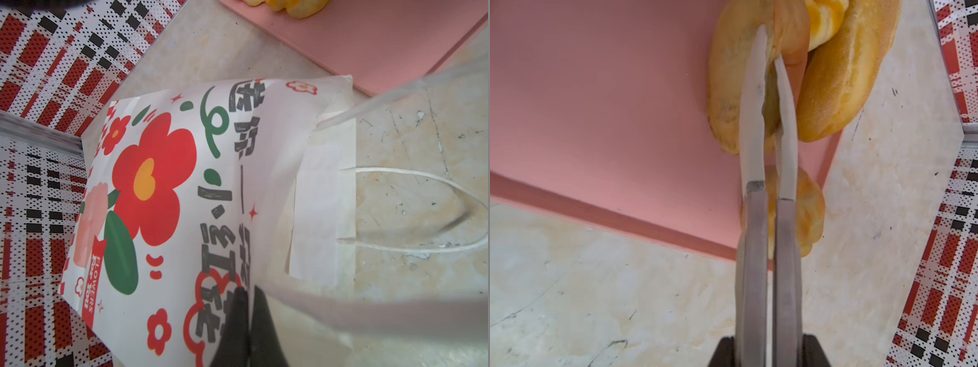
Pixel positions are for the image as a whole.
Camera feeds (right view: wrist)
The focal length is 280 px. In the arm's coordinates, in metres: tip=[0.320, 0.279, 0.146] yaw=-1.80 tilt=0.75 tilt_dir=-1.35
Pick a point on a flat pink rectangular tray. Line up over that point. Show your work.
Flat pink rectangular tray: pixel (575, 81)
Going straight down, the gripper lands at: (636, 248)
Gap right in the image ≈ -0.026 m
Gap up in the image ≈ 0.099 m
Image right, in the arm's axes = (cos(yaw), sin(yaw)) = (cos(-1.80), sin(-1.80)) = (-0.227, -0.974)
Image up, in the arm's axes = (-sin(yaw), cos(yaw)) = (0.974, -0.227)
Move = gap right × image right + gap up × image up = -0.026 × (-0.227, -0.974) + 0.099 × (0.974, -0.227) = (0.102, 0.003) m
Target = tip + move = (0.320, 0.279) + (0.102, 0.003) = (0.422, 0.282) m
Distance to move = √(0.102² + 0.003²) = 0.102 m
Lined up before moving (within 0.02 m)? 0.102 ≥ 0.02, so no
